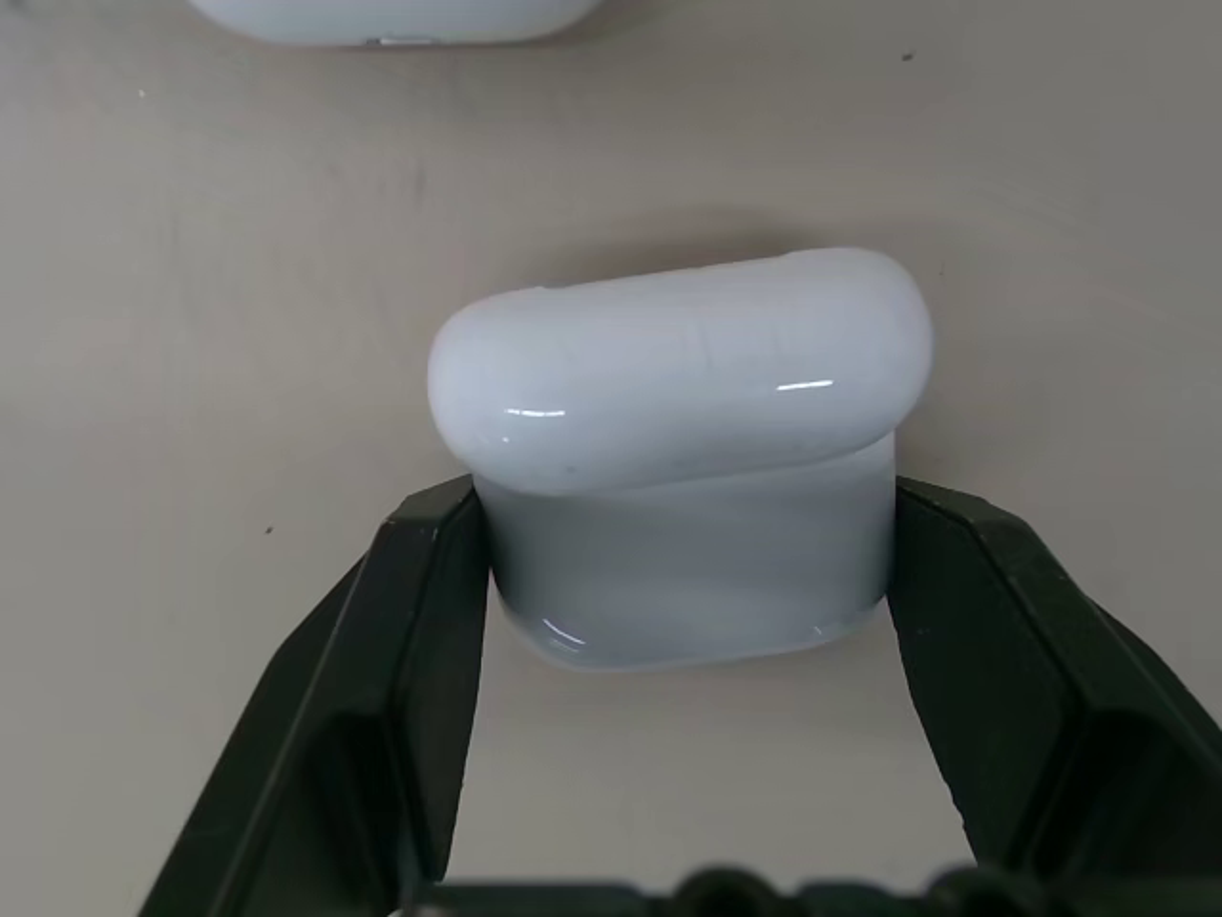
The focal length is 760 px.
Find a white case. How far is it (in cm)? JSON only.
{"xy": [684, 476], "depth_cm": 7.9}
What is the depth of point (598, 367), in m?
0.072
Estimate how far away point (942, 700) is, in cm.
7.9
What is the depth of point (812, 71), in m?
0.084
